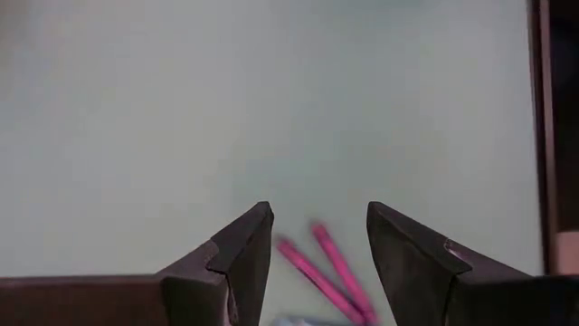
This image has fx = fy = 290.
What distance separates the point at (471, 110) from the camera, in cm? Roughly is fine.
~21 cm
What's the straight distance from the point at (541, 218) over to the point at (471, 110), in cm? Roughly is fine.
~10 cm
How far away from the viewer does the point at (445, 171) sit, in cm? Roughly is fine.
~21 cm
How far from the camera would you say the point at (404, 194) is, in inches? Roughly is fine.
~8 in
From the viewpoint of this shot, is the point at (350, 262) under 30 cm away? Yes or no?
Yes
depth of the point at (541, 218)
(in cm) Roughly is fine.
~22 cm
